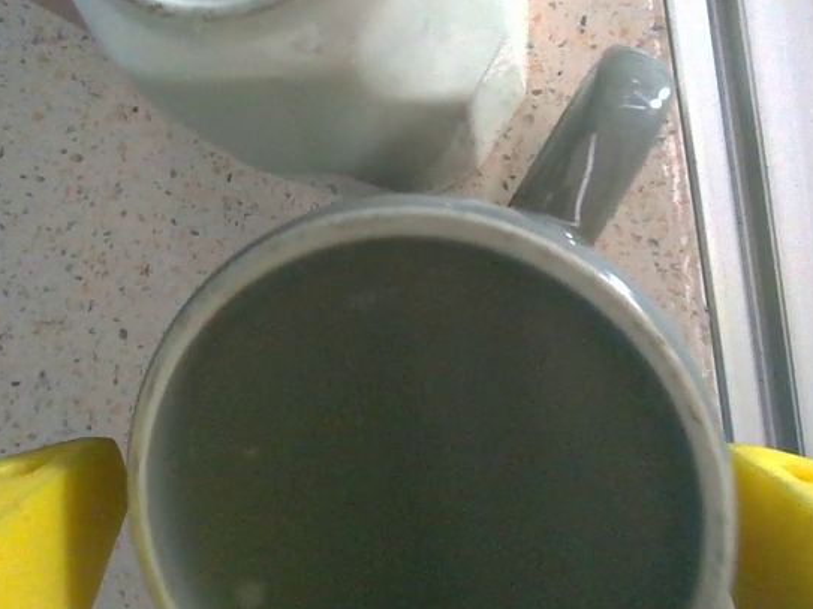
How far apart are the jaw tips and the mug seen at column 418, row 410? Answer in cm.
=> 2.3
